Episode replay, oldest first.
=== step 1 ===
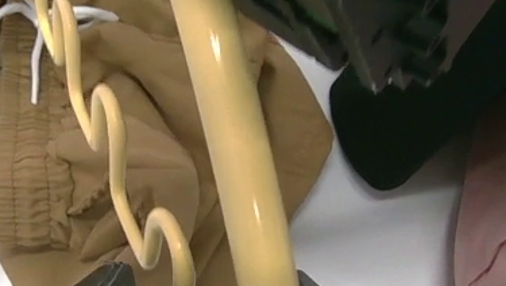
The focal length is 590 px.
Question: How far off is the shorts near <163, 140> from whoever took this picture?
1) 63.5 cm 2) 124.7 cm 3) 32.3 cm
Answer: 3)

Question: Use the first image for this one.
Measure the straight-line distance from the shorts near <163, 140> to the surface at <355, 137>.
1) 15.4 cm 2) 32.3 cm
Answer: 1)

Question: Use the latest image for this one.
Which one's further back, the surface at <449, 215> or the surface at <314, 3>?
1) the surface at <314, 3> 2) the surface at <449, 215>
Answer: 2)

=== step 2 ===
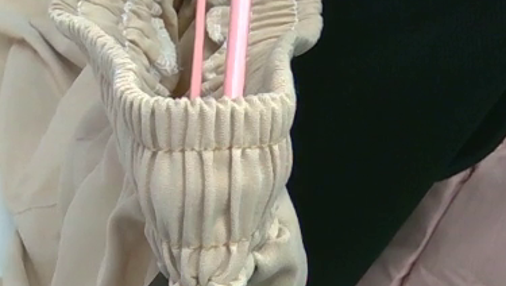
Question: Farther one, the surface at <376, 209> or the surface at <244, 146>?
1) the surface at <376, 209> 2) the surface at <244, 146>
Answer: 1)

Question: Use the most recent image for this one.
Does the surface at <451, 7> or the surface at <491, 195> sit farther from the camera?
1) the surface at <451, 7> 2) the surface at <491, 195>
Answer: 2)

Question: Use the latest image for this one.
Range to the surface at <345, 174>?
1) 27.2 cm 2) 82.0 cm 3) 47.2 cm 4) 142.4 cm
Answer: 1)

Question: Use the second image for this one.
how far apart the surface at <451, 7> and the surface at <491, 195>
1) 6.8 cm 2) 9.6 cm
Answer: 2)

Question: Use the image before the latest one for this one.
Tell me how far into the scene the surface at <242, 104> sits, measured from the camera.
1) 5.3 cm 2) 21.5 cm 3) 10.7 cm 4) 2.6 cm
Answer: 3)

